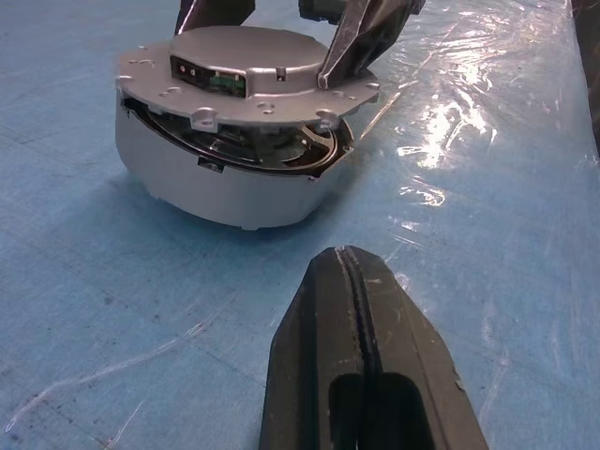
Range to the housing near (224, 183) in centimetres? Format: JSON
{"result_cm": 12.0}
What distance separates the surface at (339, 65) from the camera in centimetres? Format: JSON
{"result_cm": 12.4}
Is distance camera to the surface at (212, 128) smaller than 20 cm? Format: JSON
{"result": true}
The surface at (203, 199) or the surface at (432, 62), which one's closer? Format: JSON
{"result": "surface at (203, 199)"}
What's the straight distance from the housing near (224, 183) over to the surface at (339, 65) in centimetres? Format: JSON
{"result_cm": 5.6}
does the surface at (197, 73) sit further than 20 cm away from the lens
Format: JSON
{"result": false}
Could you work out the distance between the surface at (539, 410) and the surface at (94, 361) in centimetres? Format: JSON
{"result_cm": 13.6}
How far into the scene is the surface at (539, 410), counting from the camera in centimetres? Format: JSON
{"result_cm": 11.2}
